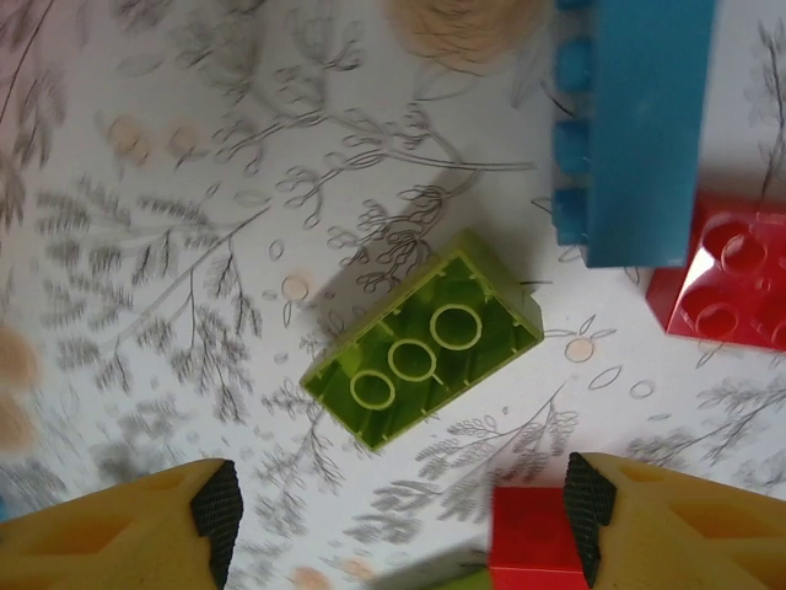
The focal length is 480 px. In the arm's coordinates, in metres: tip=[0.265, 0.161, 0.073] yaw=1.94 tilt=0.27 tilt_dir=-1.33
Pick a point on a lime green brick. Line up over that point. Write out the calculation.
Lime green brick: pixel (425, 338)
Where the gripper would land: (440, 364)
Offset right in the image ≈ -0.004 m
Offset up in the image ≈ 0.008 m
Image right, in the arm's axes = (cos(yaw), sin(yaw)) = (cos(1.94), sin(1.94)) = (-0.361, 0.933)
Image up, in the arm's axes = (-sin(yaw), cos(yaw)) = (-0.933, -0.361)
Move = offset right · image right + offset up · image up = -0.004 · (-0.361, 0.933) + 0.008 · (-0.933, -0.361) = (-0.006, -0.007) m
Target = tip + move = (0.265, 0.161) + (-0.006, -0.007) = (0.259, 0.154) m
Length of the move = √((-0.006)² + (-0.007)²) = 0.009 m
Lined up to begin with (within 0.02 m)? 0.009 < 0.02, so yes
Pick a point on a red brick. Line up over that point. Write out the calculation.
Red brick: pixel (725, 277)
Where the gripper would land: (440, 364)
Offset right in the image ≈ 0.063 m
Offset up in the image ≈ 0.030 m
Image right, in the arm's axes = (cos(yaw), sin(yaw)) = (cos(1.94), sin(1.94)) = (-0.361, 0.933)
Image up, in the arm's axes = (-sin(yaw), cos(yaw)) = (-0.933, -0.361)
Move = offset right · image right + offset up · image up = 0.063 · (-0.361, 0.933) + 0.030 · (-0.933, -0.361) = (-0.051, 0.048) m
Target = tip + move = (0.265, 0.161) + (-0.051, 0.048) = (0.214, 0.209) m
Length of the move = √((-0.051)² + 0.048²) = 0.070 m
Lined up to begin with (within 0.02 m)? 0.070 ≥ 0.02, so no
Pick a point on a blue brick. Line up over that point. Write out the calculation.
Blue brick: pixel (639, 122)
Where the gripper would land: (440, 364)
Offset right in the image ≈ 0.038 m
Offset up in the image ≈ 0.064 m
Image right, in the arm's axes = (cos(yaw), sin(yaw)) = (cos(1.94), sin(1.94)) = (-0.361, 0.933)
Image up, in the arm's axes = (-sin(yaw), cos(yaw)) = (-0.933, -0.361)
Move = offset right · image right + offset up · image up = 0.038 · (-0.361, 0.933) + 0.064 · (-0.933, -0.361) = (-0.073, 0.012) m
Target = tip + move = (0.265, 0.161) + (-0.073, 0.012) = (0.192, 0.173) m
Length of the move = √((-0.073)² + 0.012²) = 0.074 m
Lined up to begin with (within 0.02 m)? 0.074 ≥ 0.02, so no
